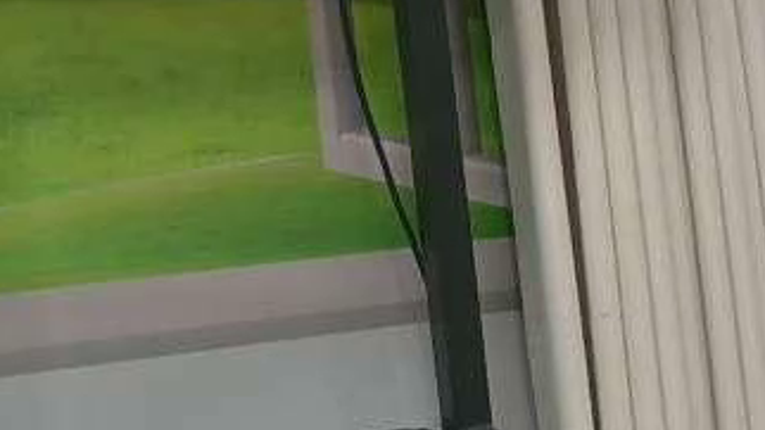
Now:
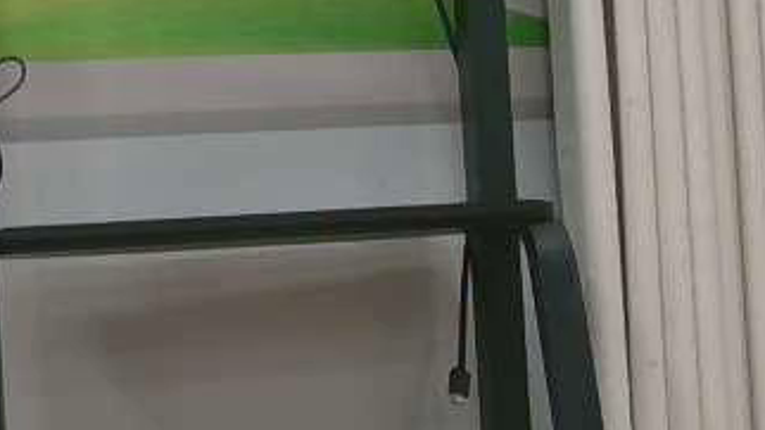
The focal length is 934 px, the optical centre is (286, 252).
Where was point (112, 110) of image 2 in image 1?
[69, 339]
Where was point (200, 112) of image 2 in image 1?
[161, 334]
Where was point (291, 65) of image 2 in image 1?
[252, 277]
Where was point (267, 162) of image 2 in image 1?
[233, 380]
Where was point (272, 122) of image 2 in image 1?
[235, 338]
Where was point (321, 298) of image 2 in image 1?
out of view
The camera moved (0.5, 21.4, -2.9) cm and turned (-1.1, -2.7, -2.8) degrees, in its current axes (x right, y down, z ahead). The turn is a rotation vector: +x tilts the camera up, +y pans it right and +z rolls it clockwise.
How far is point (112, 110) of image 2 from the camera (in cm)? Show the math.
Match in image 1: (69, 339)
Lens distortion: small
With the camera's turn undone = (69, 339) rotated by (1.1, 2.7, 2.8) degrees = (112, 311)
Shift in y = 311 - 110 = 201 px
Pixels from centre = 311 - 252 = 59 px
Depth = (focal length · move down - pixels from centre · move ahead) / shift = (934 · 21.4 - 59 · (-2.9)) / 201 = (19987.6 - (-171.1)) / 201 = 20158.7 / 201 = 100.3 cm
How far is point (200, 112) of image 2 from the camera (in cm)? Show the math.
Match in image 1: (161, 334)
Lens distortion: small
With the camera's turn undone = (161, 334) rotated by (1.1, 2.7, 2.8) degrees = (202, 310)
Shift in y = 310 - 112 = 198 px
Pixels from centre = 310 - 252 = 58 px
Depth = (focal length · move down - pixels from centre · move ahead) / shift = (934 · 21.4 - 58 · (-2.9)) / 198 = (19987.6 - (-168.2)) / 198 = 20155.8 / 198 = 101.8 cm
